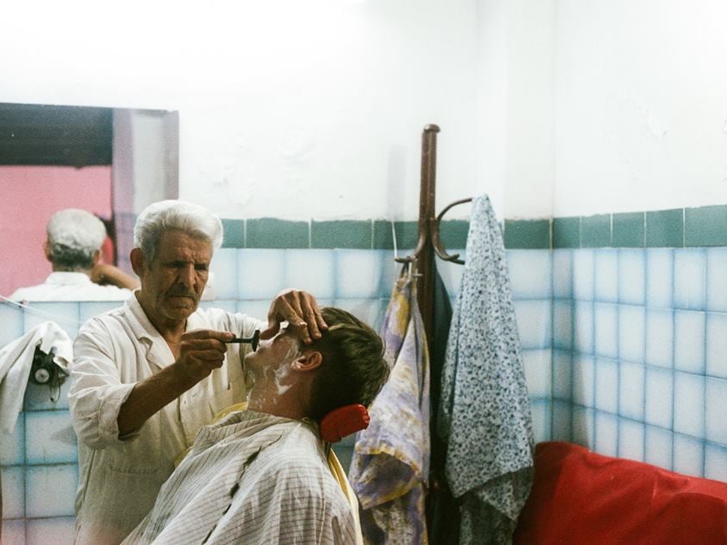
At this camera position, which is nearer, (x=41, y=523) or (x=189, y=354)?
(x=189, y=354)

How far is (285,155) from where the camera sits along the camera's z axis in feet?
8.36

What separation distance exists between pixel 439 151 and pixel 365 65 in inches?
15.8

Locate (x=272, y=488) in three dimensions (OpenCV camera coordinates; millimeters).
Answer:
(-181, 428, 1485)

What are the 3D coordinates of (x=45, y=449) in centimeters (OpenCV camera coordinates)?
(-100, 56, 235)

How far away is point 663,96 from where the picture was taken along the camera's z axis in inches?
86.7

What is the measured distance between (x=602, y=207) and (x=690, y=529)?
1039 mm

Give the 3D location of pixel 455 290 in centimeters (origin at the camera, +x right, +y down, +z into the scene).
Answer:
(34, 7, 275)

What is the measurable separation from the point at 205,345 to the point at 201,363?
4 centimetres

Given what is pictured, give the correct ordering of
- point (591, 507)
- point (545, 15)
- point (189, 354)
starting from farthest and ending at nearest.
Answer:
point (545, 15)
point (591, 507)
point (189, 354)

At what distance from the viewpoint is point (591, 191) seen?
8.30ft

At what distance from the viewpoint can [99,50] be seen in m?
2.36

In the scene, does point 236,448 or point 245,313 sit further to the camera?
point 245,313

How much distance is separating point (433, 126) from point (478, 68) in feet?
1.19

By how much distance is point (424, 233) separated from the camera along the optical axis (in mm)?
2572

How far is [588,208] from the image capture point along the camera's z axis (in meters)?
2.54

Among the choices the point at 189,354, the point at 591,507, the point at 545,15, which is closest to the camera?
the point at 189,354

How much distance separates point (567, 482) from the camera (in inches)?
91.6

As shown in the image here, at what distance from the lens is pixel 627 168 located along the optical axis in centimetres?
236

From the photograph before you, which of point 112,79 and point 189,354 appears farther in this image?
point 112,79

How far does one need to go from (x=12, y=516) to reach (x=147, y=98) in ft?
4.54

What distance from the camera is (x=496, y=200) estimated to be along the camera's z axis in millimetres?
2683

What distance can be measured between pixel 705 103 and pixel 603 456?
1085 mm
